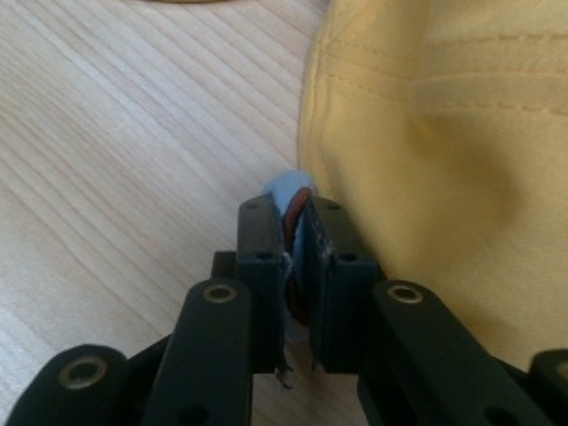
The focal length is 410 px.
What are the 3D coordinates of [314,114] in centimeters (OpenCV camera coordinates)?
(1.0, -3.3, 13.8)

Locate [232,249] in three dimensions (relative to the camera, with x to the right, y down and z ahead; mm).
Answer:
(-15, 11, 119)

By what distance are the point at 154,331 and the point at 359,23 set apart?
119mm

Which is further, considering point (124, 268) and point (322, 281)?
point (124, 268)

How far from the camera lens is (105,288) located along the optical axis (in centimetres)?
10.6

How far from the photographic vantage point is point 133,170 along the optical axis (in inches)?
4.68

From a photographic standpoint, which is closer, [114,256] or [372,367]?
[372,367]

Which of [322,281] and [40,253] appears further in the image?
[40,253]

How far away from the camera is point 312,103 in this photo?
140mm

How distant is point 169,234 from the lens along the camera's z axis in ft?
0.379

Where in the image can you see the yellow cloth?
(486, 157)

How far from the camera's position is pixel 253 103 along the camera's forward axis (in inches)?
5.39

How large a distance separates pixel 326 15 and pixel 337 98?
36 millimetres

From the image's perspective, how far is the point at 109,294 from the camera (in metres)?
0.106

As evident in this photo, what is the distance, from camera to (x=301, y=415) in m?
0.109

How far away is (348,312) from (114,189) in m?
0.077

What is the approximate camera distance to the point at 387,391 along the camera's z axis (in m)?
0.072

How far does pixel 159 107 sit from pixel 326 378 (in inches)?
3.77

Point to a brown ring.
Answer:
(294, 213)
